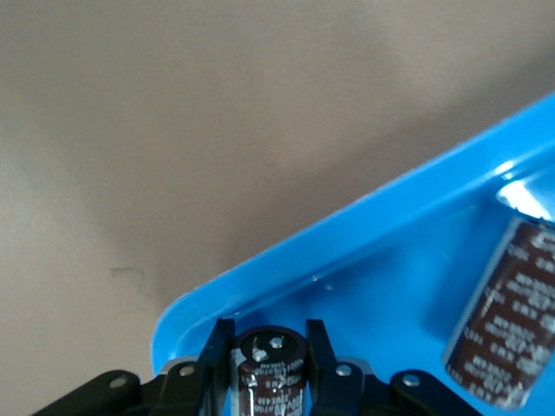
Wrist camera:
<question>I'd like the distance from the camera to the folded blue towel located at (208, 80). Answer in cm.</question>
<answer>No folded blue towel visible</answer>
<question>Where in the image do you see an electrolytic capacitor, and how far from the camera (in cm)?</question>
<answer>(269, 383), 12.5 centimetres</answer>
